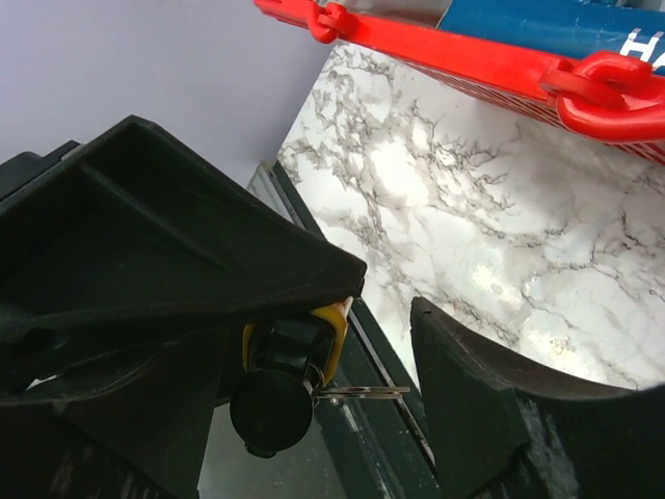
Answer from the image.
required lateral move for the black round knob: Left
